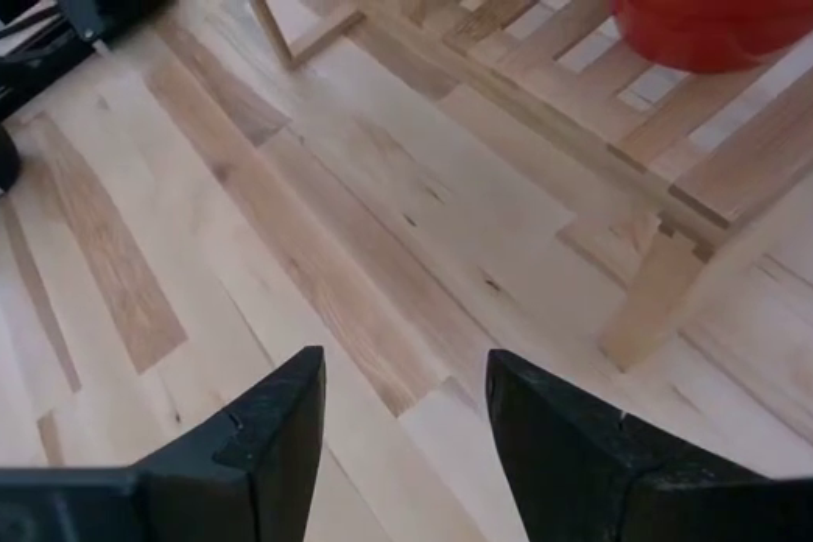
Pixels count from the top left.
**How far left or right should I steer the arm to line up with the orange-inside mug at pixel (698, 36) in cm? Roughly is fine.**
right: 9 centimeters

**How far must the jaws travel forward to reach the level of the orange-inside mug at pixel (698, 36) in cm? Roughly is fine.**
7 centimeters

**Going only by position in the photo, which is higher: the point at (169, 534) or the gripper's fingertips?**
the gripper's fingertips

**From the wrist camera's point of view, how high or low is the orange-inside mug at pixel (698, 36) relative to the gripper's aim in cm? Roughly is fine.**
up: 7 centimeters

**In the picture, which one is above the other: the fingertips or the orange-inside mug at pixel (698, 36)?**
the orange-inside mug at pixel (698, 36)

